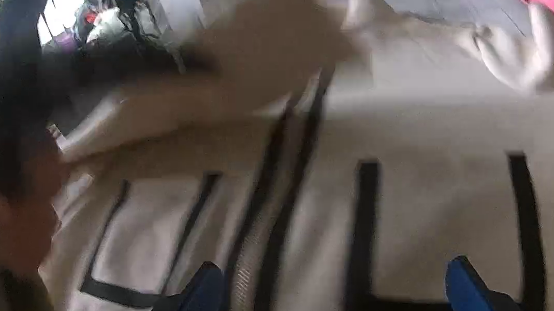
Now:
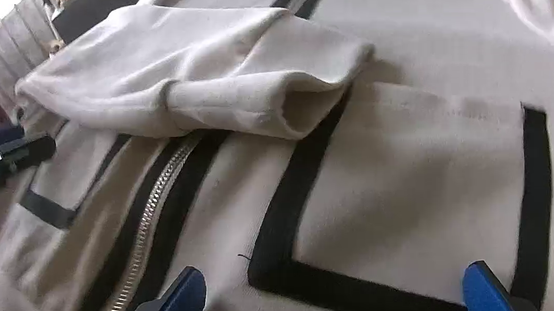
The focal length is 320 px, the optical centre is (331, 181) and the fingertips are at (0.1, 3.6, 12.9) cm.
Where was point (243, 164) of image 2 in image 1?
[313, 232]
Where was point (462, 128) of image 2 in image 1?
[464, 181]
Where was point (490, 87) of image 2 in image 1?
[479, 144]
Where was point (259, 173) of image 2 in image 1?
[328, 236]
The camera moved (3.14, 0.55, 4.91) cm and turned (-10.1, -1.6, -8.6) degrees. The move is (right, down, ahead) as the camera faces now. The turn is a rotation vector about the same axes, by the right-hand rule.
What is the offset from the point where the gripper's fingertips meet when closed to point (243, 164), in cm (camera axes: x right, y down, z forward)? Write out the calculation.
Same point in image 1: (313, 232)
Lens distortion: small
Without the rotation = (313, 232) rotated by (10.1, 1.6, 8.6) degrees = (319, 173)
Shift in x = 319 - 243 = 76 px
Pixels from centre = 319 - 331 = -12 px
Depth = (focal length * move right - pixels from centre * move ahead) / shift = (320 * 3.14 - (-12) * 4.91) / 76 = (1004.8 - (-58.92)) / 76 = 1063.72 / 76 = 14.0 cm
Right of the camera = (x - centre x) * depth / focal length = (243 - 331) * 14.0 / 320 = -3.9 cm
Down from the camera = (y - centre y) * depth / focal length = (164 - 181) * 14.0 / 320 = -0.7 cm
From the fingertips = (right, down, depth) - fingertips = (-3.9, -0.7, 14.0) - (0.1, 3.6, 12.9) = (-4.0, -4.3, 1.1) cm
Would closing now pinch that exact spot? no
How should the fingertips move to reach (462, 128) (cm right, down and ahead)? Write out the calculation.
Same point in image 1: (464, 181)
Lens distortion: too large to triangulate
Depth: about 14.5 cm
Right of the camera: about 6.4 cm
Down from the camera: about -2.6 cm
From the fingertips = (right, down, depth) - fingertips = (6.4, -2.6, 14.5) - (0.1, 3.6, 12.9) = (6.3, -6.2, 1.6) cm
Would closing now pinch that exact spot? no
